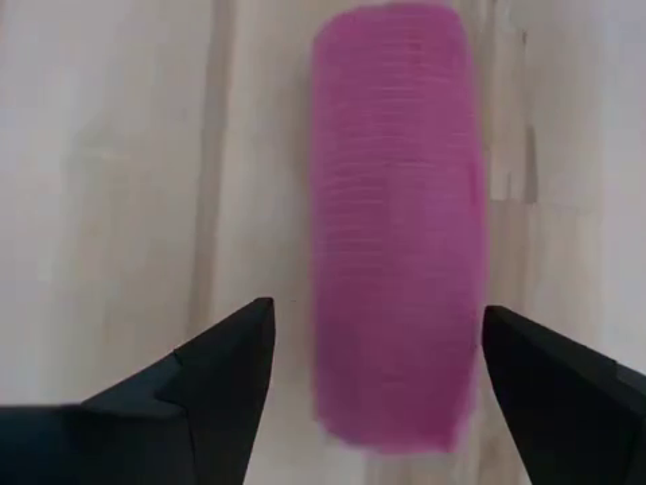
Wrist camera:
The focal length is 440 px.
Q1. I need to know which is nearer the camera, the spot at pixel (530, 73) or the roll located at (396, 217). Answer in a sentence.
A1. That's the roll located at (396, 217).

Q2. I need to know which is nearer the camera, the spot at pixel (170, 135) or the spot at pixel (186, 379). Answer in a sentence.
A2. That's the spot at pixel (186, 379).

Q3. I need to know which is nearer the camera, the spot at pixel (199, 205) or the spot at pixel (213, 353). Answer in a sentence.
A3. That's the spot at pixel (213, 353).

Q4. what is distance between the spot at pixel (199, 205) and the roll located at (396, 217)
(in cm) Tell me briefly.
A4. About 6 centimetres apart.

Q5. Guess how far the spot at pixel (37, 384) is from the lens. (in cm) Answer in a sentence.
A5. It's 12 centimetres away.

Q6. How far is it from the spot at pixel (213, 353) over to the spot at pixel (351, 109), in cm? Tell me briefly.
A6. Just about 7 centimetres.

